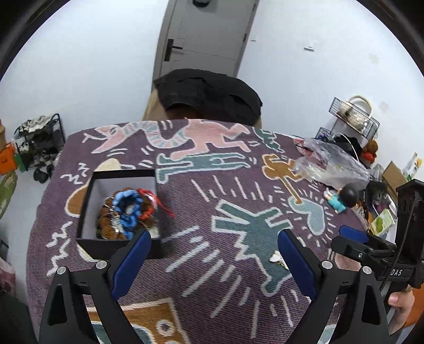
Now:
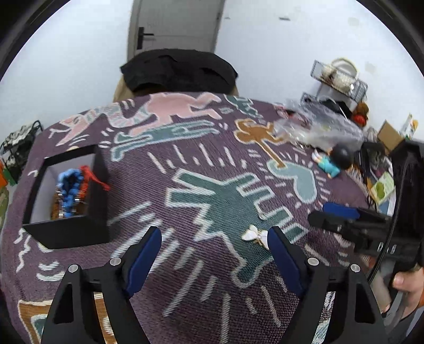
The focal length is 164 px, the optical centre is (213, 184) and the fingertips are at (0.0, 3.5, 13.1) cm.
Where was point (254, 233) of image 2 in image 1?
[278, 256]
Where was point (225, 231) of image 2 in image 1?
[257, 254]
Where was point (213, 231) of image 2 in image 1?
[248, 253]
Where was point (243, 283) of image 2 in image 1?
[269, 293]
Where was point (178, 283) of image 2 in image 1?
[223, 292]
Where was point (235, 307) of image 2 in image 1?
[262, 310]
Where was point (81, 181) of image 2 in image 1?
[141, 204]
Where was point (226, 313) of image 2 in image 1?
[256, 315]
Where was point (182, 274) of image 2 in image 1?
[226, 285]
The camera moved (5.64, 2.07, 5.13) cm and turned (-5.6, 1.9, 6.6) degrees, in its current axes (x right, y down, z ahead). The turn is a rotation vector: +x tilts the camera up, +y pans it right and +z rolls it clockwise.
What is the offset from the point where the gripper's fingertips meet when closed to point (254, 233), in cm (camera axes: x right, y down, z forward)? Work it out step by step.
Same point in image 1: (278, 256)
Lens distortion: too large to triangulate
Estimated depth ≈ 18.6 cm
Right of the camera ≈ 4.9 cm
Down from the camera ≈ 5.9 cm
Offset = (right, down, depth) - fingertips = (4.9, 5.9, 18.6) - (0.0, 3.5, 13.1) = (4.9, 2.4, 5.5) cm
Between the fingers? no
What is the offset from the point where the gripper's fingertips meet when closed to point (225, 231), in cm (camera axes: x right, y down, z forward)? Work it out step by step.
Same point in image 1: (257, 254)
Lens distortion: too large to triangulate
Estimated depth ≈ 18.8 cm
Right of the camera ≈ 1.4 cm
Down from the camera ≈ 5.6 cm
Offset = (right, down, depth) - fingertips = (1.4, 5.6, 18.8) - (0.0, 3.5, 13.1) = (1.4, 2.1, 5.7) cm
Between the fingers? no
